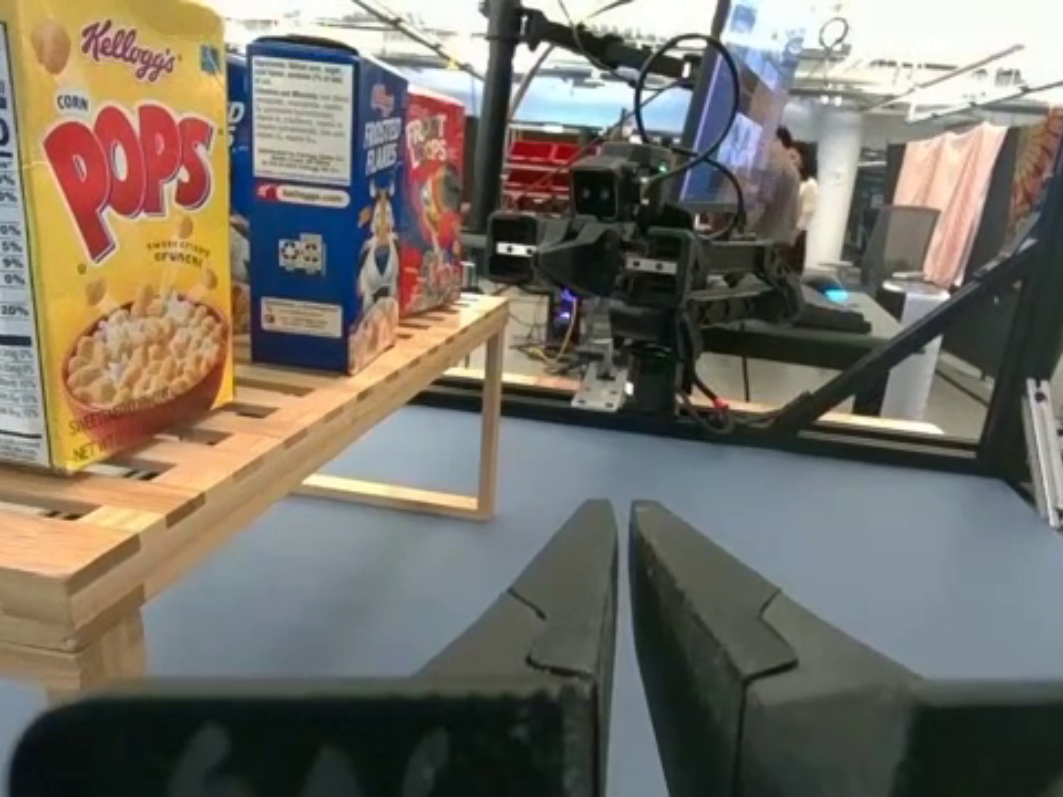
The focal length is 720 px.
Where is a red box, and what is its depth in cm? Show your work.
Location: (430, 246)
Edges: (429, 309), (433, 94)
Apparent span = sqrt((433 - 429)^2 + (309 - 94)^2) = 215 px
Real span ≈ 11.3 cm
Depth = focal length * real span / apparent span = 720 * 11.3 / 215 = 37.8 cm
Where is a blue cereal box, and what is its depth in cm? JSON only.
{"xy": [326, 96], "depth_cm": 25.3}
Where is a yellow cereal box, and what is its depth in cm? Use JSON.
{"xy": [52, 98], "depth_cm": 15.5}
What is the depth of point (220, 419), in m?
0.224
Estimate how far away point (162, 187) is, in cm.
19.3
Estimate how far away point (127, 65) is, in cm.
17.5
